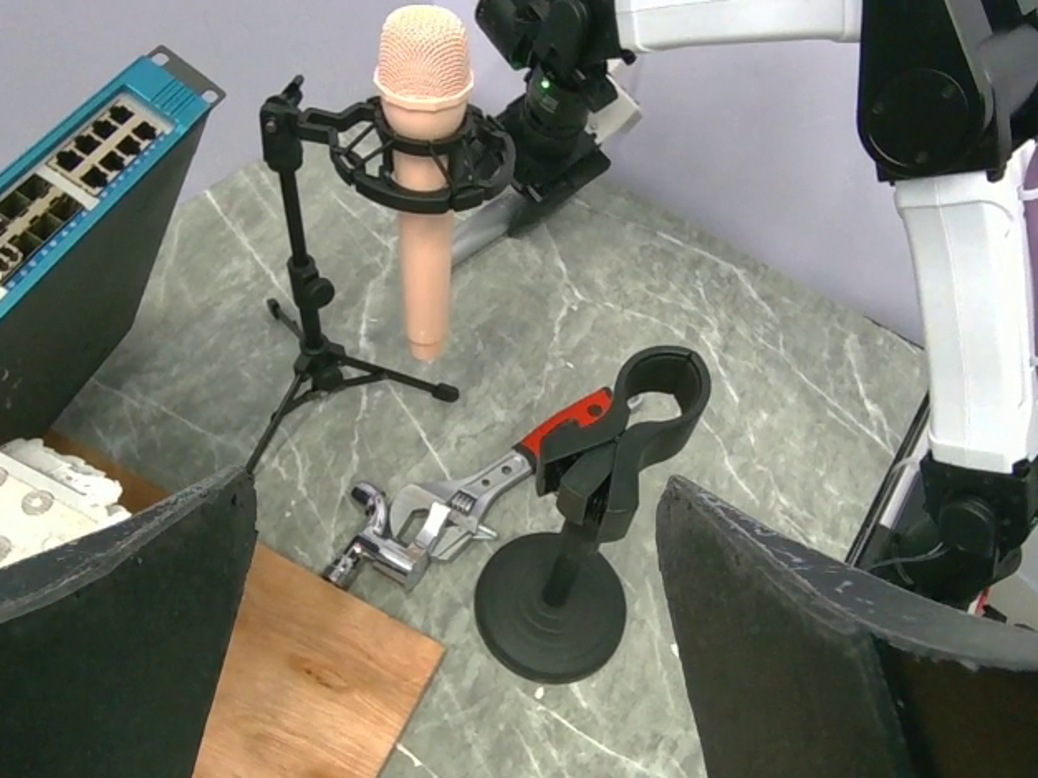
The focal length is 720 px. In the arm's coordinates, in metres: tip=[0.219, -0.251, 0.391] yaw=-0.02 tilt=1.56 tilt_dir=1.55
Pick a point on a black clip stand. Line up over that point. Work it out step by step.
Black clip stand: pixel (552, 605)
Where the gripper would land: below the image
Offset right in the image ≈ 0.086 m
Offset up in the image ≈ 0.123 m
Image right, in the arm's axes = (cos(yaw), sin(yaw)) = (cos(-0.02), sin(-0.02)) = (1.000, -0.020)
Image up, in the arm's axes = (-sin(yaw), cos(yaw)) = (0.020, 1.000)
Move = offset right × image right + offset up × image up = 0.086 × (1.000, -0.020) + 0.123 × (0.020, 1.000) = (0.088, 0.121) m
Target = tip + move = (0.219, -0.251) + (0.088, 0.121) = (0.307, -0.130) m
Distance to move = √(0.088² + 0.121²) = 0.150 m
Lined up before moving (within 0.02 m)? 0.150 ≥ 0.02, so no
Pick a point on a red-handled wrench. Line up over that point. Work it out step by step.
Red-handled wrench: pixel (464, 495)
Where the gripper would land: below the image
Offset right in the image ≈ 0.022 m
Offset up in the image ≈ 0.210 m
Image right, in the arm's axes = (cos(yaw), sin(yaw)) = (cos(-0.02), sin(-0.02)) = (1.000, -0.020)
Image up, in the arm's axes = (-sin(yaw), cos(yaw)) = (0.020, 1.000)
Move = offset right × image right + offset up × image up = 0.022 × (1.000, -0.020) + 0.210 × (0.020, 1.000) = (0.026, 0.210) m
Target = tip + move = (0.219, -0.251) + (0.026, 0.210) = (0.245, -0.041) m
Distance to move = √(0.026² + 0.210²) = 0.212 m
Lined up before moving (within 0.02 m)? 0.212 ≥ 0.02, so no
